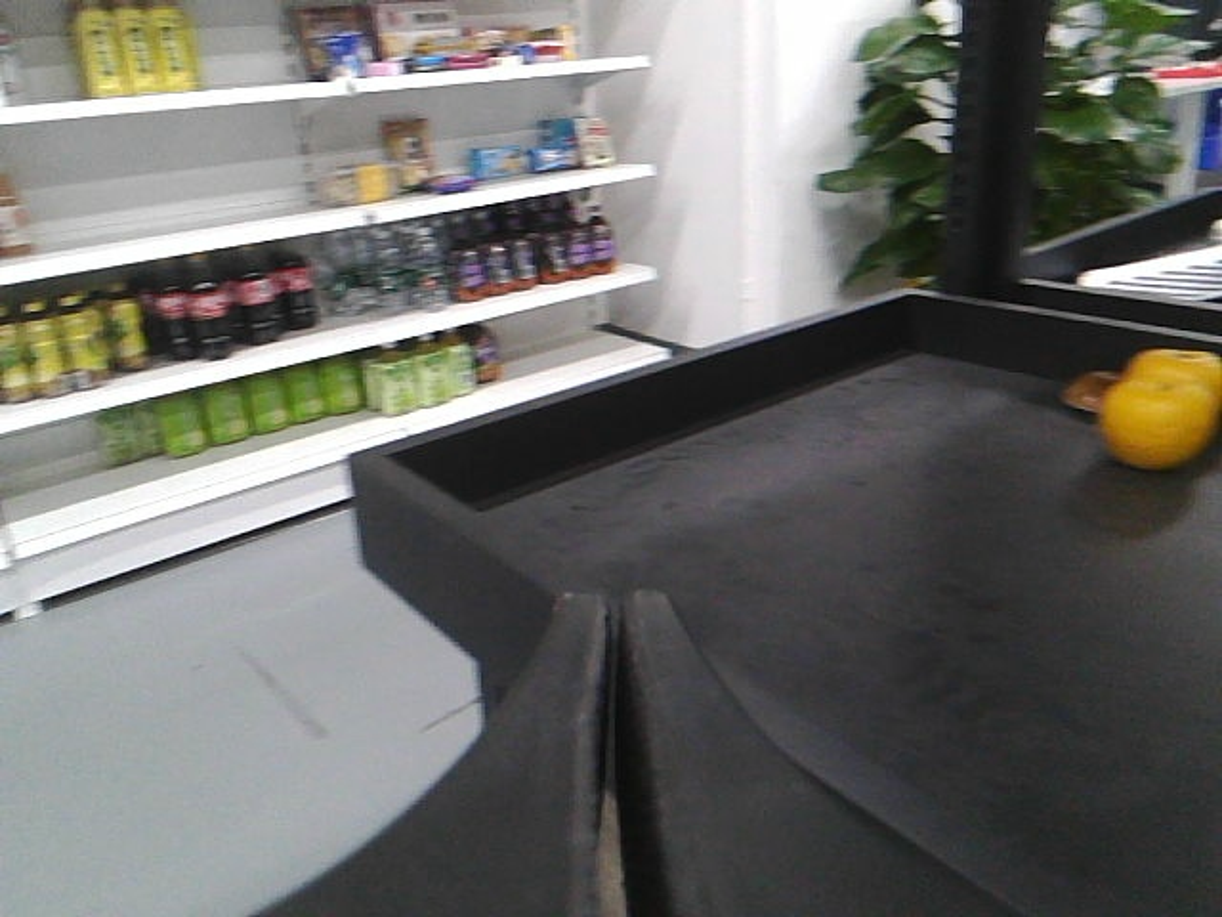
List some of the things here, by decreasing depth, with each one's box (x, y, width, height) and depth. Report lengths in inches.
1. clear water bottle: [369, 227, 40, 84], 103.9 in
2. clear water bottle: [405, 224, 44, 87], 102.4 in
3. green drink bottle: [242, 373, 48, 61], 99.3 in
4. white shelf: [0, 266, 657, 170], 97.7 in
5. dark soda bottle: [271, 250, 48, 81], 97.1 in
6. green drink bottle: [155, 392, 53, 66], 95.2 in
7. dark soda bottle: [225, 246, 58, 100], 93.4 in
8. white shelf: [0, 164, 655, 123], 91.5 in
9. dark soda bottle: [149, 262, 48, 99], 89.9 in
10. dark soda bottle: [183, 254, 50, 105], 89.4 in
11. white shelf: [6, 332, 662, 230], 85.8 in
12. yellow juice bottle: [147, 0, 53, 92], 83.1 in
13. yellow juice bottle: [113, 0, 49, 94], 81.3 in
14. yellow juice bottle: [71, 0, 59, 97], 80.6 in
15. orange fruit: [1123, 348, 99, 57], 33.1 in
16. orange fruit: [1098, 376, 120, 94], 30.6 in

